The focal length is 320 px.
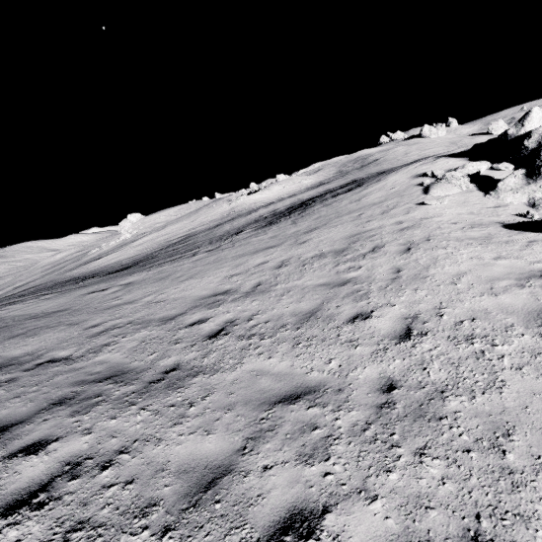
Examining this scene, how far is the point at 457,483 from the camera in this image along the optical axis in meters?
2.99

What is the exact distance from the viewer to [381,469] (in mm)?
3280

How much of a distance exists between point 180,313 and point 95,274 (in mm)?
21893

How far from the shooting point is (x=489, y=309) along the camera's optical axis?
18.6 ft

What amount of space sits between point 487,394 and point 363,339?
209cm

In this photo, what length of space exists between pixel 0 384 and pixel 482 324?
1005cm

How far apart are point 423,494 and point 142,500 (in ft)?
9.78

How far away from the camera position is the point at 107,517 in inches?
133

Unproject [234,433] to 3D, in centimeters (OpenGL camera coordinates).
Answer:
(-49, -220, -423)

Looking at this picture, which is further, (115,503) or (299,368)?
(299,368)

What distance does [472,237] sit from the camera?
29.6ft

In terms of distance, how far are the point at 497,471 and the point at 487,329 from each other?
2779 millimetres

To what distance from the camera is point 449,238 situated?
9104mm

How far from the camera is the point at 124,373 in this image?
6.58 metres

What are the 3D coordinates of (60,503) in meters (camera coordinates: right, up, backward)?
(-2.41, -2.69, -3.66)

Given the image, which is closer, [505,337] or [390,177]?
[505,337]

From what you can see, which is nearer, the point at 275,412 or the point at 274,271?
the point at 275,412

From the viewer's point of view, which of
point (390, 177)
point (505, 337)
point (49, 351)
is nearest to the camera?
point (505, 337)

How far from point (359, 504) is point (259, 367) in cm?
300

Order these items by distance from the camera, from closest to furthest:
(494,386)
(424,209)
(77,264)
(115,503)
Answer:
(115,503) → (494,386) → (424,209) → (77,264)

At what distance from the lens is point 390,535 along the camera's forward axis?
8.74ft

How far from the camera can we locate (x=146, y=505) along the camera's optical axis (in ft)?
11.2

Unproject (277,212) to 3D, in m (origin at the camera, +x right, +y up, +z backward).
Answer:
(0.60, 4.66, -25.54)
